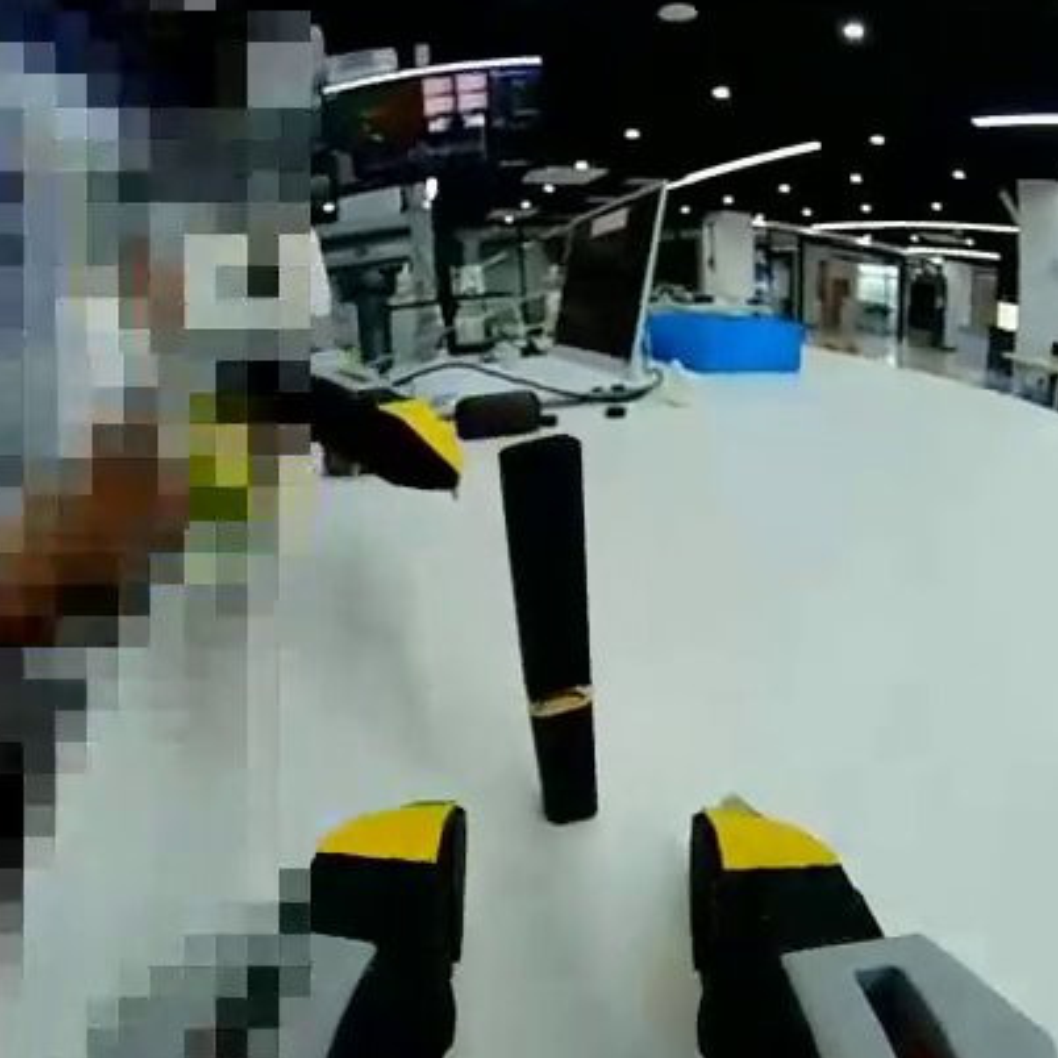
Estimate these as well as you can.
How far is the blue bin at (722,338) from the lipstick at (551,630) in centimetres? 81.9 centimeters
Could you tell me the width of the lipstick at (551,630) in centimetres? 1.5 centimeters
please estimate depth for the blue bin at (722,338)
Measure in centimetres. 81.9 centimeters
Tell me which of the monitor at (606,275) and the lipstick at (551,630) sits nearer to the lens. The lipstick
